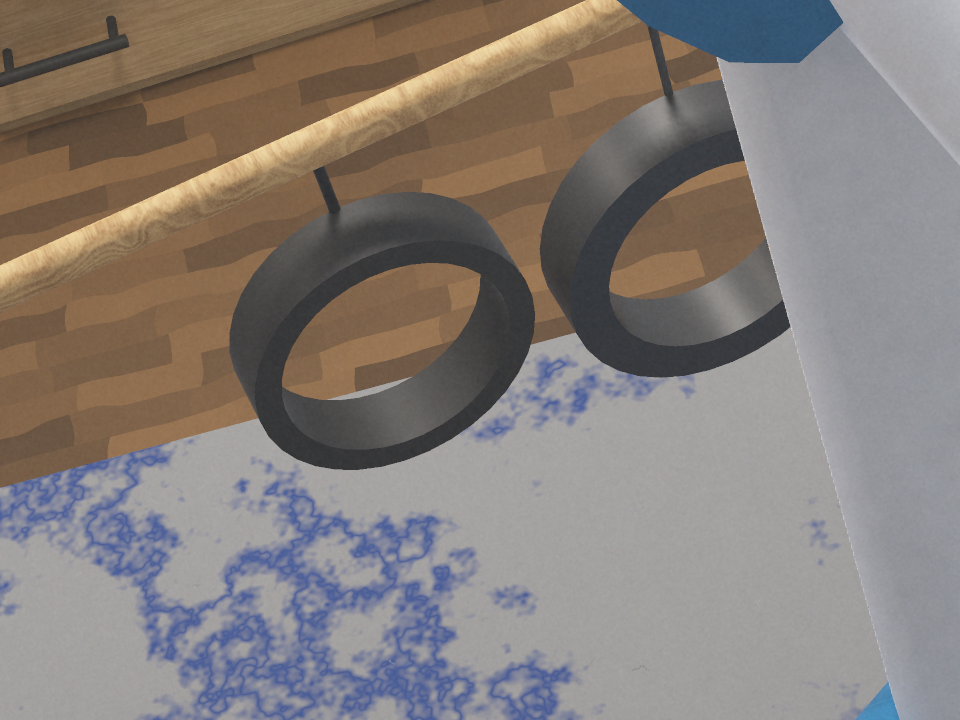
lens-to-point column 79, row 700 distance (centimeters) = 116.4
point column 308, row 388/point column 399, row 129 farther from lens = point column 308, row 388
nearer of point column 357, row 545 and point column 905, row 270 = point column 905, row 270
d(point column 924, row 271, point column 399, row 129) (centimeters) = 24.0
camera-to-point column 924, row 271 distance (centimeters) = 64.7
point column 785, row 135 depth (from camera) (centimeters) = 62.7
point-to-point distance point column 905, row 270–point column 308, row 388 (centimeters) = 144.8
